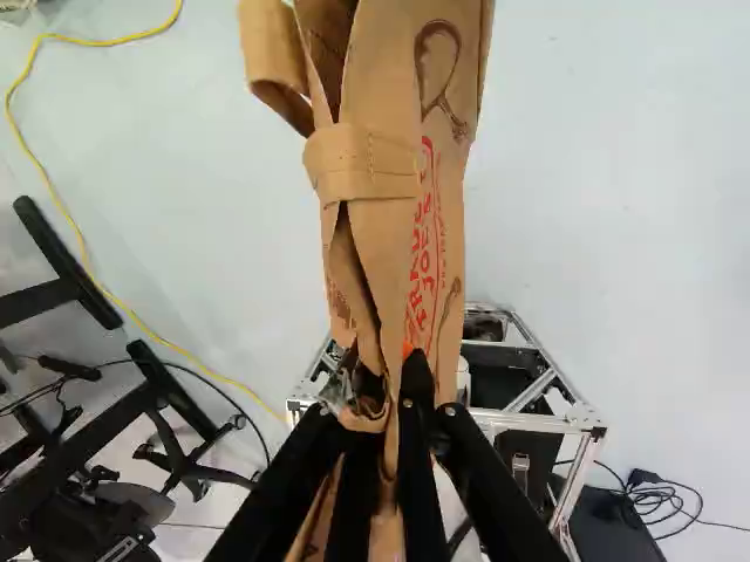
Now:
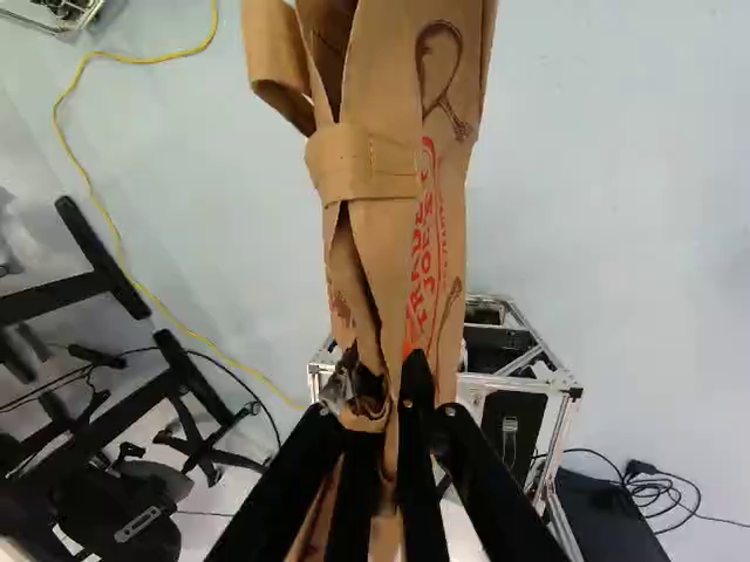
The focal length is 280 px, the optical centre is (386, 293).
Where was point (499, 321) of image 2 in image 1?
[502, 334]
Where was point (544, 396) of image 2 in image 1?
[562, 435]
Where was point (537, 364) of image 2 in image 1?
[551, 393]
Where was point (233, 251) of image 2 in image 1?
[210, 255]
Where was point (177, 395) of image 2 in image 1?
[155, 409]
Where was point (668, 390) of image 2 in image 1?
[675, 399]
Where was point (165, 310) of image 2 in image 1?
[138, 320]
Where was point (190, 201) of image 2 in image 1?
[159, 201]
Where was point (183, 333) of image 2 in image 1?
[159, 344]
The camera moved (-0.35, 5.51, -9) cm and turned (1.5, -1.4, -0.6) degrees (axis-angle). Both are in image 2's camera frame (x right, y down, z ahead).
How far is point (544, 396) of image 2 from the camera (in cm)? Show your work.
Match in image 1: (562, 435)
Lens distortion: small
With the camera's turn undone = (562, 435) rotated by (-1.5, 1.4, 0.6) degrees = (573, 449)
Shift in y = 449 - 396 = 53 px
Pixels from centre = 449 - 293 = 156 px
Depth = (focal length * move down - pixels from centre * move ahead) / shift = (280 * 5.51 - 156 * (-9)) / 53 = (1542.8 - (-1404)) / 53 = 2946.8 / 53 = 55.6 cm
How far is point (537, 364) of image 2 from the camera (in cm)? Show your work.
Match in image 1: (551, 393)
Lens distortion: small
With the camera's turn undone = (551, 393) rotated by (-1.5, 1.4, 0.6) degrees = (561, 405)
Shift in y = 405 - 364 = 41 px
Pixels from centre = 405 - 293 = 112 px
Depth = (focal length * move down - pixels from centre * move ahead) / shift = (280 * 5.51 - 112 * (-9)) / 41 = (1542.8 - (-1008)) / 41 = 2550.8 / 41 = 62.2 cm
